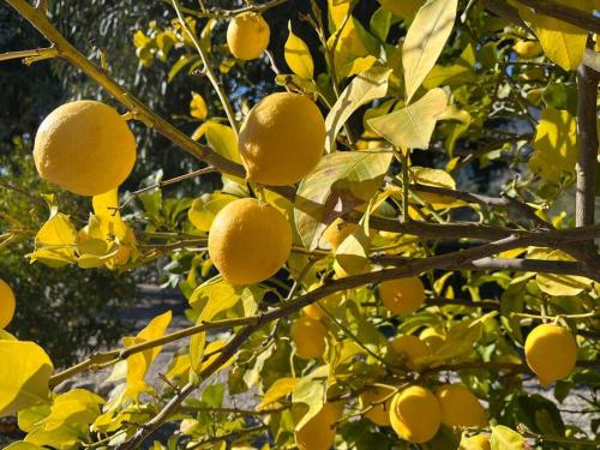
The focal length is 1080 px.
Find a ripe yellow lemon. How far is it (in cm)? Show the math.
Pixel: (84, 148)
Opposite edges: (35, 141), (135, 155)
Apparent size = √((135 - 35)² + (155 - 141)²) = 101 px
Actual size ≈ 8.1 cm
Distance = focal length × actual size / apparent size = 1080 × 8.1 / 101 = 86.6 cm
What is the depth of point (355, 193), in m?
0.871
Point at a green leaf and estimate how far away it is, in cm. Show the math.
Pixel: (336, 190)
Opposite edges: (297, 227), (389, 153)
Apparent size = √((389 - 297)² + (227 - 153)²) = 118 px
Actual size ≈ 9.7 cm
Distance = focal length × actual size / apparent size = 1080 × 9.7 / 118 = 88.8 cm
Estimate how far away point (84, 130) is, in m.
0.854
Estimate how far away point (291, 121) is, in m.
0.861
